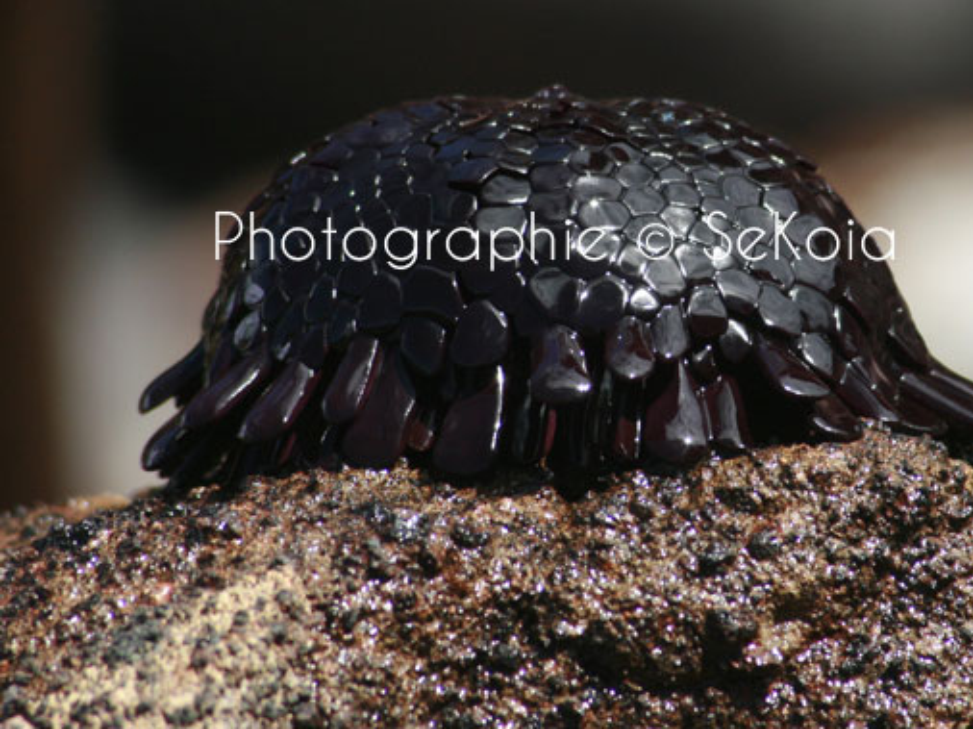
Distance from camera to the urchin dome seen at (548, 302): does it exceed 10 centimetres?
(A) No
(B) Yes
B
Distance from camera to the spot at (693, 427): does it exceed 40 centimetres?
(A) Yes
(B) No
B
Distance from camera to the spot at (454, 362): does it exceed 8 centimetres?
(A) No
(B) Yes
B
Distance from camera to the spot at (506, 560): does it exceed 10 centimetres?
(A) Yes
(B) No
A
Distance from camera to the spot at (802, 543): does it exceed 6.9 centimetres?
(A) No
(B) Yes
B
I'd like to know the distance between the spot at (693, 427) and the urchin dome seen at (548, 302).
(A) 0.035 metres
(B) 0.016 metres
B
